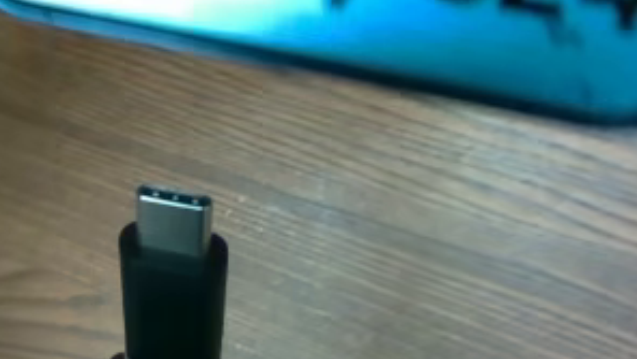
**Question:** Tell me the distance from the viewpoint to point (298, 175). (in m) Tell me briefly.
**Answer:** 0.38 m, roughly.

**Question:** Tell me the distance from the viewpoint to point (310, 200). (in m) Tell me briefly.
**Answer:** 0.38 m, roughly.

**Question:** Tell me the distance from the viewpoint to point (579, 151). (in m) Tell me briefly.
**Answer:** 0.37 m, roughly.

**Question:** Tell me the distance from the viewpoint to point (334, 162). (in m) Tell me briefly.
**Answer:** 0.38 m, roughly.

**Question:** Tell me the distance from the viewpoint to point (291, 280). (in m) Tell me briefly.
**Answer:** 0.38 m, roughly.

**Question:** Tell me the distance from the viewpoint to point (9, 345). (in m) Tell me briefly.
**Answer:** 0.40 m, roughly.

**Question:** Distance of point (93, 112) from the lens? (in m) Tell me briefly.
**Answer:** Close to 0.40 m.

